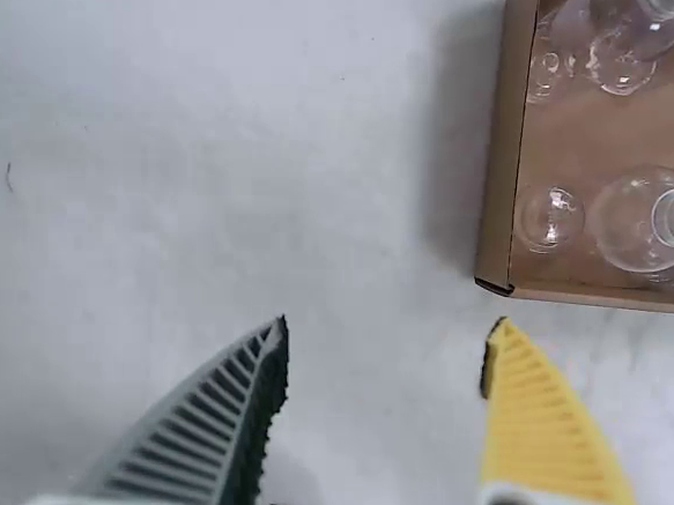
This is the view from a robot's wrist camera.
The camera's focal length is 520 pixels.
Give me the depth of the spot at (134, 222). In cm, please. No need to be exact.
27 cm
Could you estimate how far the spot at (651, 496) is from the camera (cm)? No need to be exact.
29 cm
what depth is the box @ (511, 147) at
In cm, please. No need to be exact.
25 cm
What's the straight distance from the box @ (511, 147) over to the spot at (284, 472) (cm)? No need to be exact.
20 cm
Compare the spot at (511, 202) with the spot at (284, 472): which one is closer to the camera?
the spot at (511, 202)
Find the distance between the spot at (395, 26) and the camera. In cm, please. No need to be exact.
28 cm
I'd like the distance from the camera to the spot at (671, 405). In cm, please. No need to be exact.
29 cm
